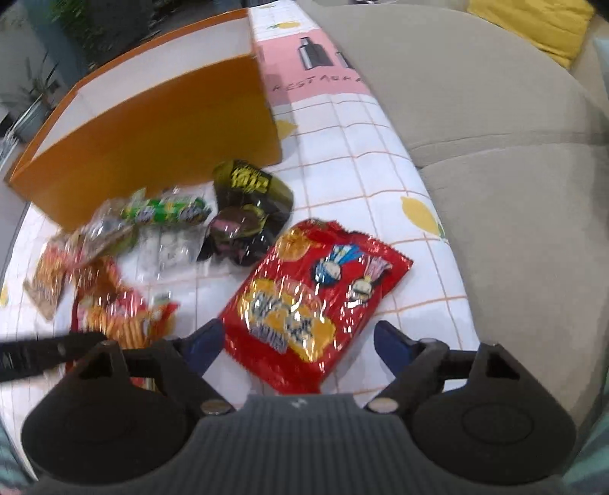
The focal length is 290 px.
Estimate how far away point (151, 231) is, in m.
0.233
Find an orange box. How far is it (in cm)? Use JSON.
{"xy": [178, 105], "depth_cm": 18.4}
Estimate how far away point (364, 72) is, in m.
0.357
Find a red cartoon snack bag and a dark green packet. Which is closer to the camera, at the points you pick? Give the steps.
Red cartoon snack bag: pixel (292, 318), depth ≈ 16.3 cm
Dark green packet: pixel (254, 201), depth ≈ 22.0 cm
Depths: 16.3 < 22.0
Closer: red cartoon snack bag
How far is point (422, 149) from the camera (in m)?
0.281
